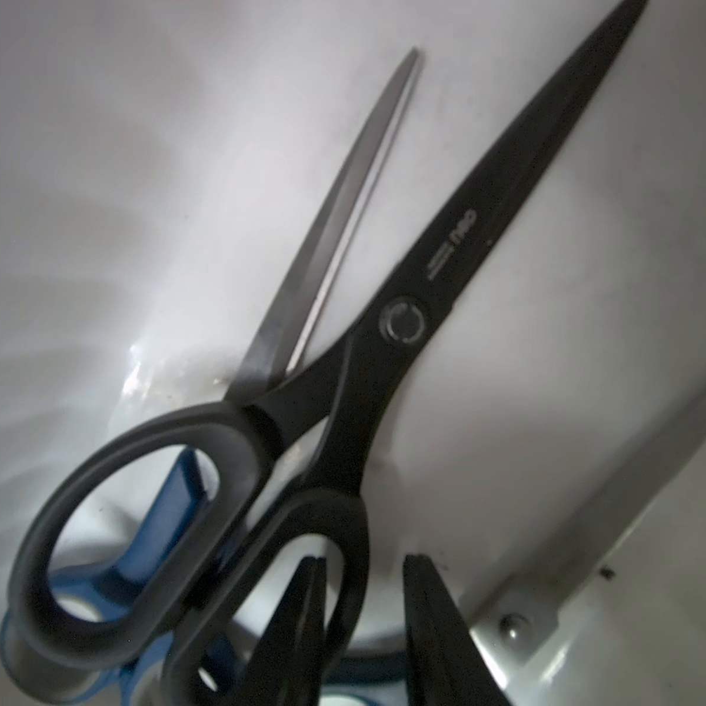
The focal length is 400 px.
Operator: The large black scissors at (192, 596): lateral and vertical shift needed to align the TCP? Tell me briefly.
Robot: Roughly 3.9 centimetres left and 0.2 centimetres down.
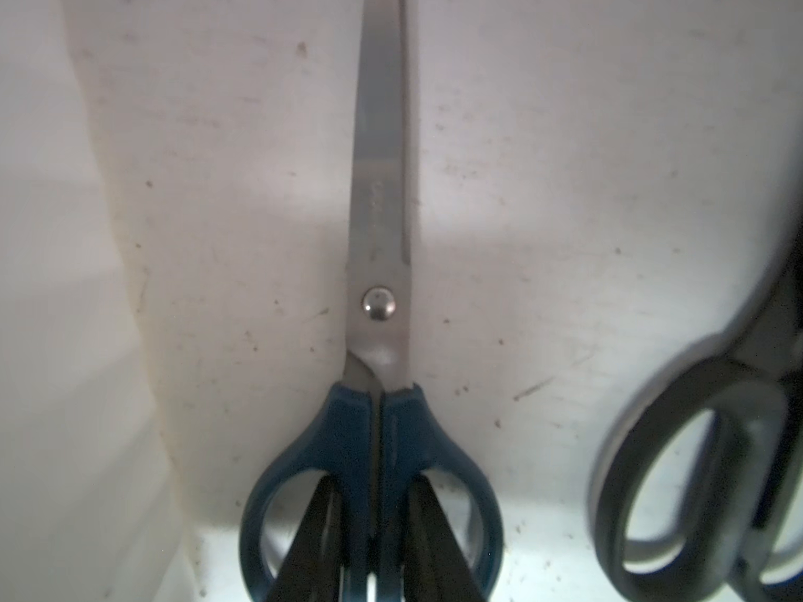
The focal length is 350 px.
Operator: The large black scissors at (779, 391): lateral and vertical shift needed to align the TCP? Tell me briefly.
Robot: Roughly 9.6 centimetres right and 3.2 centimetres up.
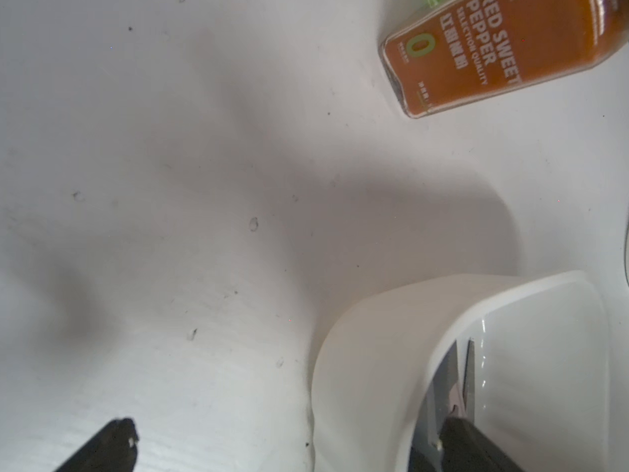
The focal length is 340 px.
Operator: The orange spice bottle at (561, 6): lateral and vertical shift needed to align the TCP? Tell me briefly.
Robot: Roughly 9.1 centimetres right and 10.3 centimetres up.
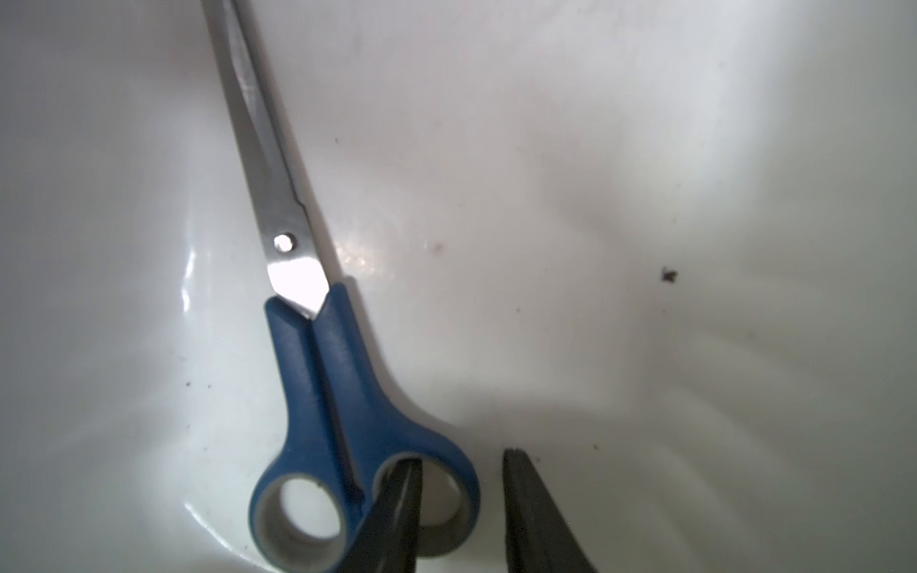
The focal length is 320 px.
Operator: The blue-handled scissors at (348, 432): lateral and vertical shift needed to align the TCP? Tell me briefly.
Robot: Roughly 3.2 centimetres left and 1.0 centimetres up.
